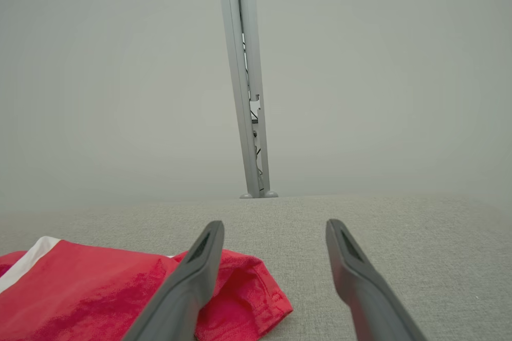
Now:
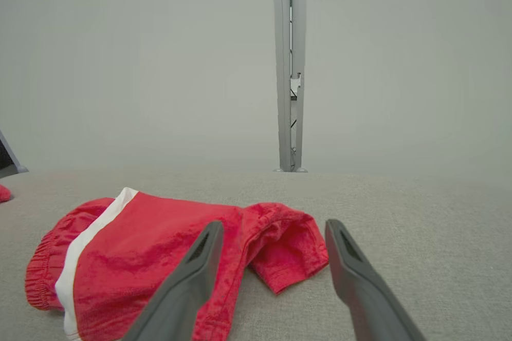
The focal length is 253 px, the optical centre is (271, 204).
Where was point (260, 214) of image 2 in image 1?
hidden
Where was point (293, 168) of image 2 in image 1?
[262, 192]
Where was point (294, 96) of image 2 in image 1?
[255, 119]
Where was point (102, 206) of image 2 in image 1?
[6, 265]
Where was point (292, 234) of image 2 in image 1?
[239, 283]
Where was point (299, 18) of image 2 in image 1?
[252, 40]
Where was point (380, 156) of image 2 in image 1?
[349, 174]
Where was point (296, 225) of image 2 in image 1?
[242, 272]
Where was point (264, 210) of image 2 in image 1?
hidden
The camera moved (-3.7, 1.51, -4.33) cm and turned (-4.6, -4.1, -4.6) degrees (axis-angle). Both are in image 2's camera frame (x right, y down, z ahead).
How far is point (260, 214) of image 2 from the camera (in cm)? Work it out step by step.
In image 1: hidden, so can't triangulate
Depth ~ 22.3 cm
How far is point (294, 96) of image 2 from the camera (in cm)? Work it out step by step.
In image 1: (255, 119)
Lens distortion: small
With the camera's turn undone = (255, 119) rotated by (4.6, 4.1, 4.6) degrees = (281, 96)
Disparity in x = 281 - 294 = -13 px
Pixels from centre = 281 - 271 = 10 px
Depth = (focal length * move right - pixels from centre * move ahead) / disparity = (253 * (-3.7) - 10 * (-4.33)) / (-13) = (-936.1 - (-43.3)) / (-13) = -892.8 / (-13) = 68.7 cm
